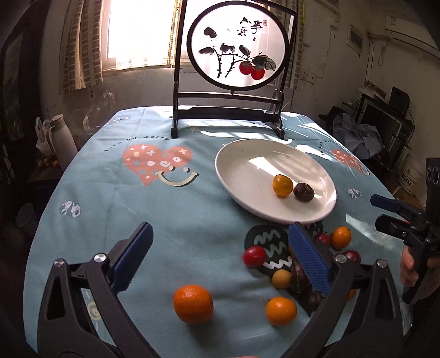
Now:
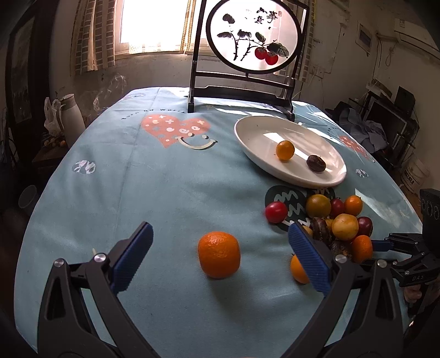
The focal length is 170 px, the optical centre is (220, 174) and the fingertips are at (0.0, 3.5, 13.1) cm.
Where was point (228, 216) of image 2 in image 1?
[206, 262]
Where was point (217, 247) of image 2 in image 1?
[191, 300]
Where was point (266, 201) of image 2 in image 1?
[246, 244]
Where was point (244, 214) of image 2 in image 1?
[223, 258]
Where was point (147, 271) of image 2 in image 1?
[133, 313]
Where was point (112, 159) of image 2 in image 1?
[95, 200]
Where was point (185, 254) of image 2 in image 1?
[165, 300]
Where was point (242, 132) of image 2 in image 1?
[225, 162]
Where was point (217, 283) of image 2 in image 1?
[195, 325]
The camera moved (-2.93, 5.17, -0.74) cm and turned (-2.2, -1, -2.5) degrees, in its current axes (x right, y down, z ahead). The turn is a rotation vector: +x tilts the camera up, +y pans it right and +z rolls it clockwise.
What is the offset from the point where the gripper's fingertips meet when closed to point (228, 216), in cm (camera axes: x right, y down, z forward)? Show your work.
Match in image 1: (206, 262)
Lens distortion: too large to triangulate
Estimated depth ≈ 20.7 cm
Right of the camera = (x − centre x) × depth ÷ focal length = (228 − 220) × 20.7 ÷ 170 = 1.0 cm
Down from the camera = (y − centre y) × depth ÷ focal length = (216 − 174) × 20.7 ÷ 170 = 5.1 cm
Offset = (right, down, depth) − fingertips = (1.0, 5.1, 20.7) − (0.0, 3.5, 13.1) = (1.0, 1.6, 7.6) cm
Between the fingers? no
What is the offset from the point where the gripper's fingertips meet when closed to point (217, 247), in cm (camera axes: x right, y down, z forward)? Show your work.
Match in image 1: (191, 300)
Lens distortion: too large to triangulate
Estimated depth ≈ 13.4 cm
Right of the camera ≈ -0.2 cm
Down from the camera ≈ 6.2 cm
Offset = (right, down, depth) − fingertips = (-0.2, 6.2, 13.4) − (0.0, 3.5, 13.1) = (-0.2, 2.7, 0.3) cm
Between the fingers? no
